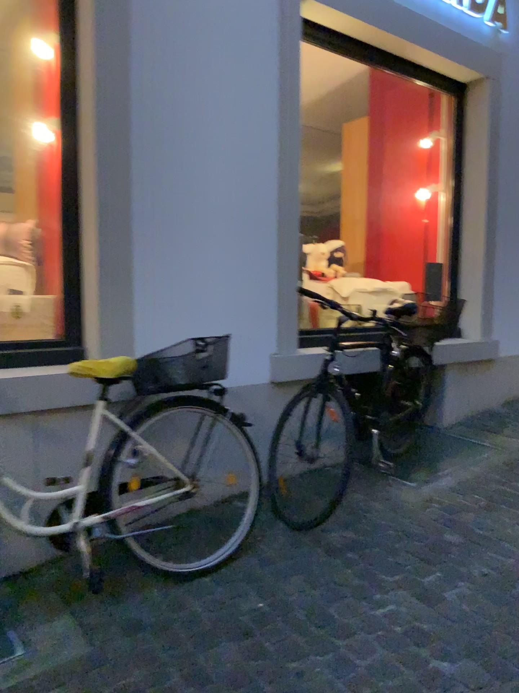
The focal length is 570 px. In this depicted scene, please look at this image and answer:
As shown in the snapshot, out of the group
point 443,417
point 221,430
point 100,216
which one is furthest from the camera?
point 443,417

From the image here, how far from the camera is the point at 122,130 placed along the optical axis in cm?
252

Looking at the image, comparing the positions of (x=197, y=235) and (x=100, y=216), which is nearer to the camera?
(x=100, y=216)

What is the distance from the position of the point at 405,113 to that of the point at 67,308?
130 inches

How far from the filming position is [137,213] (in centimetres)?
259

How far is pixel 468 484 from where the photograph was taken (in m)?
3.13

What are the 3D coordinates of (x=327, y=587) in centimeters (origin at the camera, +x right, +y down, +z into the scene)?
(26, 95, 220)

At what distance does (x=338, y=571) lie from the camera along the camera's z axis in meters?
2.31

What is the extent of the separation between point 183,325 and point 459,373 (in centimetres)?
240

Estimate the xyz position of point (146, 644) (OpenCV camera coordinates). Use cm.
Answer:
(-37, 101, 190)

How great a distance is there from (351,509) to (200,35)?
239 centimetres

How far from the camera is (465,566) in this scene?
2.31 m

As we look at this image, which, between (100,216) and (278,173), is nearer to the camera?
(100,216)

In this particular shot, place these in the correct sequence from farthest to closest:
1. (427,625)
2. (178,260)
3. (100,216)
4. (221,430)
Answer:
(221,430)
(178,260)
(100,216)
(427,625)

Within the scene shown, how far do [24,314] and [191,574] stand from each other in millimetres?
1580

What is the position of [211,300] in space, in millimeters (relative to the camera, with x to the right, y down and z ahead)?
(-238, -192, 2869)

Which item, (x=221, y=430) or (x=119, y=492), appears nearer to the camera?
(x=119, y=492)

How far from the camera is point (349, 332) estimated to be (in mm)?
3287

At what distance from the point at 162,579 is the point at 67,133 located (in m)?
1.90

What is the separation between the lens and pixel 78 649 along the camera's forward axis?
189 cm

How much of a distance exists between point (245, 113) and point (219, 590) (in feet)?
7.33

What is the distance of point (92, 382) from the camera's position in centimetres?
248

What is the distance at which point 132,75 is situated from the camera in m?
2.52
